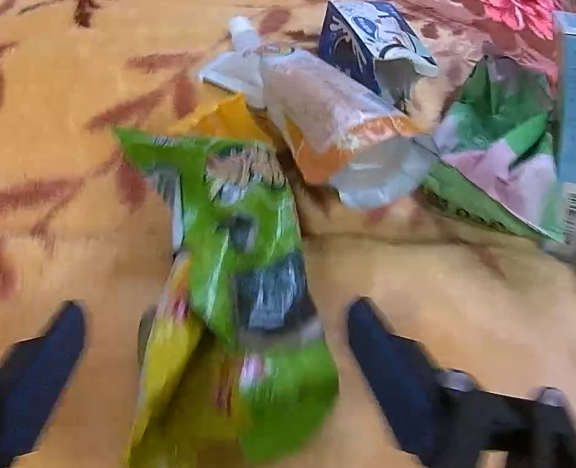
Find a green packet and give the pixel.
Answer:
[490,140]

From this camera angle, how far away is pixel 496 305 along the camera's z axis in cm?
15.9

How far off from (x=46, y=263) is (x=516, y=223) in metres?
0.214

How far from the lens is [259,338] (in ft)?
0.307

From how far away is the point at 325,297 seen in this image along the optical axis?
148 millimetres

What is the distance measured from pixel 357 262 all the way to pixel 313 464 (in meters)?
0.085

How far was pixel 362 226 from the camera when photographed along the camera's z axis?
0.185 metres

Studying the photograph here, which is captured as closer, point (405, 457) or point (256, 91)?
point (405, 457)

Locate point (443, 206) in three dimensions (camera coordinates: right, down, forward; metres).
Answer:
(0.082, -0.013, 0.183)

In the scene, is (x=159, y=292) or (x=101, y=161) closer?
(x=159, y=292)

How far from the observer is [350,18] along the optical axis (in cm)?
20.8

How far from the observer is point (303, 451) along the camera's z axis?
4.39 inches

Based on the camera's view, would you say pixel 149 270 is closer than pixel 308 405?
No

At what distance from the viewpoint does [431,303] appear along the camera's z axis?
15.4 centimetres

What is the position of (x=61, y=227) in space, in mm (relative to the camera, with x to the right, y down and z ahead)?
(-101, -2, 147)

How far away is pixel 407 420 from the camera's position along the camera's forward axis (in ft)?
0.248

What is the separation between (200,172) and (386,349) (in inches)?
3.09

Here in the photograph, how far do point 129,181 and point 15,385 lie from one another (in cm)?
13.0
